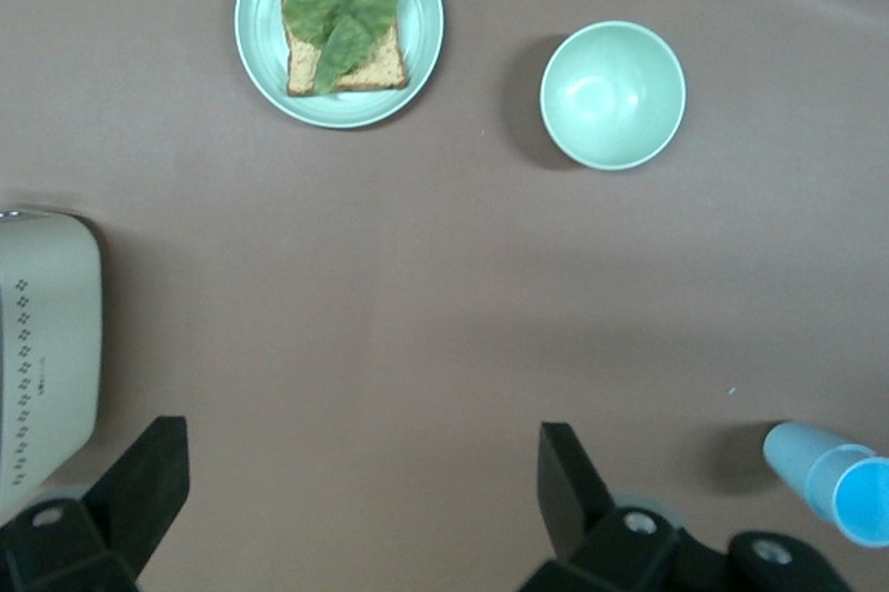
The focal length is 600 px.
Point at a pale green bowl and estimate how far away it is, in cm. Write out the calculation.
Pixel: (614, 91)
Edge pixels: (612, 22), (612, 169)
Span in pixels = 169 - 22 = 147 px
Actual span ≈ 13.6 cm
Depth = focal length * actual span / span in pixels = 600 * 13.6 / 147 = 55.5 cm
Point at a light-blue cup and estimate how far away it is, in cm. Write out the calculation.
Pixel: (835, 472)
Edge pixels: (815, 510), (855, 443)
Span in pixels = sqrt((855 - 815)^2 + (510 - 443)^2) = 78 px
Actual span ≈ 7.2 cm
Depth = focal length * actual span / span in pixels = 600 * 7.2 / 78 = 55.4 cm
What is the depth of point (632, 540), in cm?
10.0
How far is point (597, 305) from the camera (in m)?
0.618
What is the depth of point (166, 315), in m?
0.613
